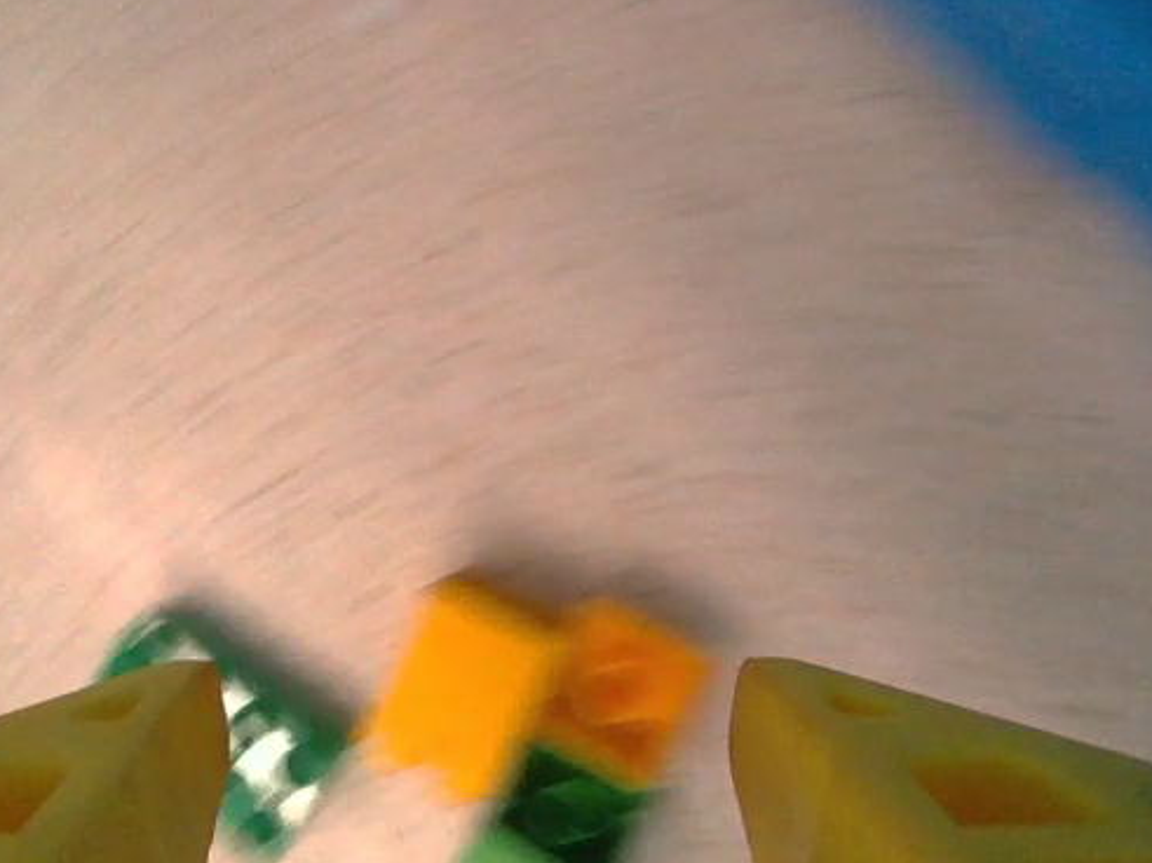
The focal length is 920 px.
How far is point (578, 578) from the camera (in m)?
0.232
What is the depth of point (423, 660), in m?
0.207
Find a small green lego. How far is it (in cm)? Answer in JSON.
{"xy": [550, 847], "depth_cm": 20.6}
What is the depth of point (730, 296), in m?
0.234
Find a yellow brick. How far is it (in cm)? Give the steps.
Pixel: (463, 707)
Endpoints: (431, 766), (513, 602)
Size in pixels = √((513 - 431)² + (766 - 602)²) = 183 px
Actual size ≈ 4.0 cm
Depth = focal length × actual size / size in pixels = 920 × 4.0 / 183 = 20.1 cm
